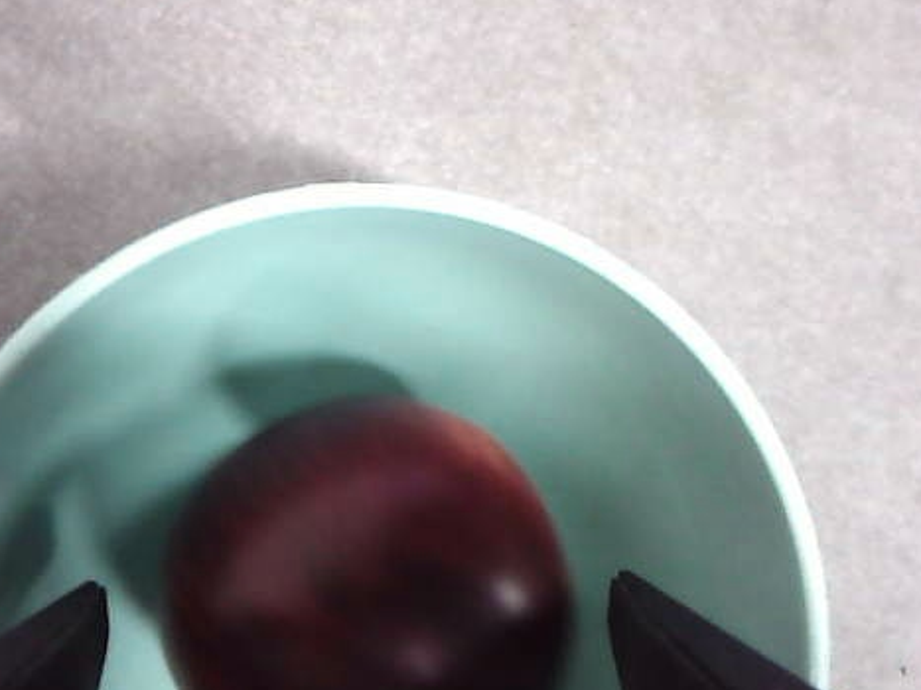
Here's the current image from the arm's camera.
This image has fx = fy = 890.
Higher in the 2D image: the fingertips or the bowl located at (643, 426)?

The bowl located at (643, 426)

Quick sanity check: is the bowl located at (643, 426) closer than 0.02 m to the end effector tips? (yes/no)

No

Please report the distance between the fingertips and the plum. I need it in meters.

0.012 m

